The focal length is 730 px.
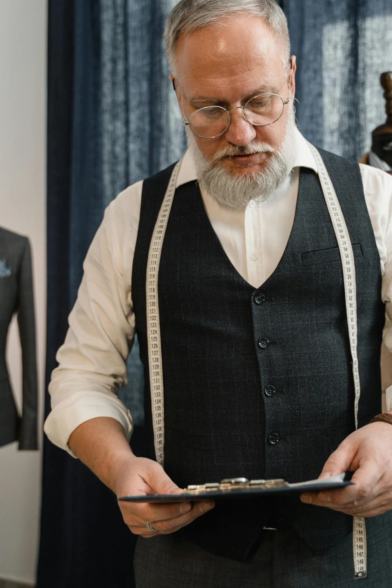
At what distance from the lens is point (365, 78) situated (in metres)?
2.22

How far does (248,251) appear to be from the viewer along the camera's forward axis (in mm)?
1248

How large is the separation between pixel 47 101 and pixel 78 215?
0.47m

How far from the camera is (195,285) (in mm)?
1212

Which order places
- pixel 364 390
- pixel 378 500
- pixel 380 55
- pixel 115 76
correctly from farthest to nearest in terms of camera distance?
pixel 115 76, pixel 380 55, pixel 364 390, pixel 378 500

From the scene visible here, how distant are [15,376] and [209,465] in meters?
2.01

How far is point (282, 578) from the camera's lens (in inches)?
45.2

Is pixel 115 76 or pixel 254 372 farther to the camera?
pixel 115 76

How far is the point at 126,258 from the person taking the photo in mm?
1308

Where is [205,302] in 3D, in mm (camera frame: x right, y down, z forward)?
(16, 14, 1206)

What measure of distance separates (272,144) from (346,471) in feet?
1.79

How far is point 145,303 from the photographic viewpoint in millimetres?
1272

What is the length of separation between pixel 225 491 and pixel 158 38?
1.99 meters

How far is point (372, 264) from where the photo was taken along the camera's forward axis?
121 cm

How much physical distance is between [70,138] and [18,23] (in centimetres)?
63

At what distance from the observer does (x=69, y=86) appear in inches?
106

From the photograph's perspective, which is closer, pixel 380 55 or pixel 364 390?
pixel 364 390

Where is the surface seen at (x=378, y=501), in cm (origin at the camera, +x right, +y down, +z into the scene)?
(25, 29, 101)

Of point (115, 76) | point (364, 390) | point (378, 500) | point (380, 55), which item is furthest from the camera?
point (115, 76)

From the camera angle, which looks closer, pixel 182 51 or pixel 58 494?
pixel 182 51

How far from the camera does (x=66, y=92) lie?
8.88 feet

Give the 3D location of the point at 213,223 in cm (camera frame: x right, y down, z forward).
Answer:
(3, -12, 129)

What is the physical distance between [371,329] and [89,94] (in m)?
1.80
